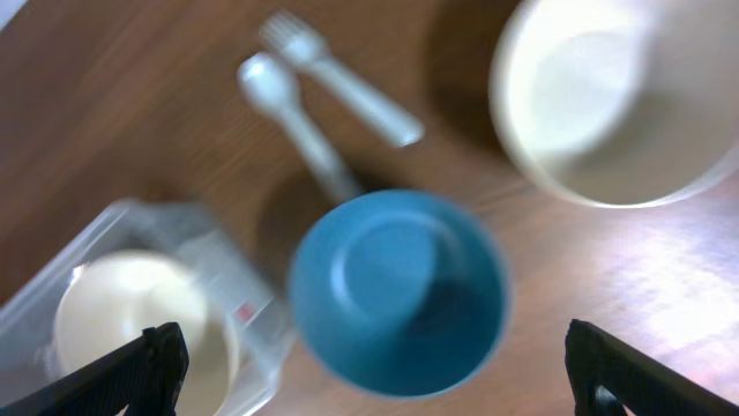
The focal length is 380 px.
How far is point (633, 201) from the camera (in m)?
0.275
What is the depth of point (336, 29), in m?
0.324
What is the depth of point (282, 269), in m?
0.365
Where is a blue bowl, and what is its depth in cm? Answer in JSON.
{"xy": [401, 289], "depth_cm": 34.9}
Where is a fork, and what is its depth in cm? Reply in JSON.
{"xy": [289, 36], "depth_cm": 32.5}
